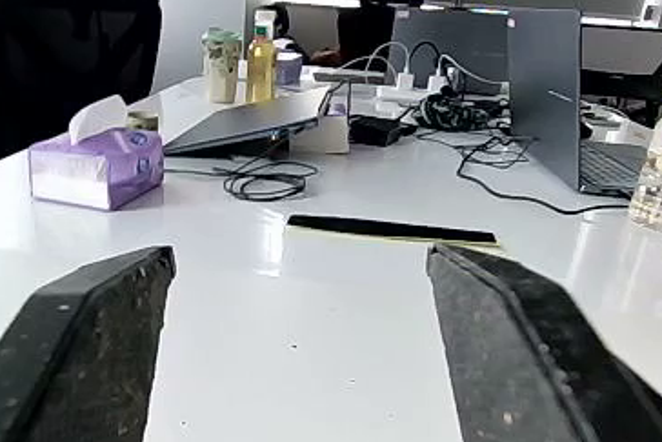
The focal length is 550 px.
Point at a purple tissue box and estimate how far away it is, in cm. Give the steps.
Pixel: (99, 171)
Edge pixels: (29, 176), (162, 165)
Span in pixels = √((162 - 29)² + (176 - 165)²) = 133 px
Actual span ≈ 14.2 cm
Depth = focal length × actual span / span in pixels = 550 × 14.2 / 133 = 58.7 cm
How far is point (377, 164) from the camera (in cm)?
81.5
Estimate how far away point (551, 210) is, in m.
0.668
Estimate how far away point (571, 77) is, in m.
0.705
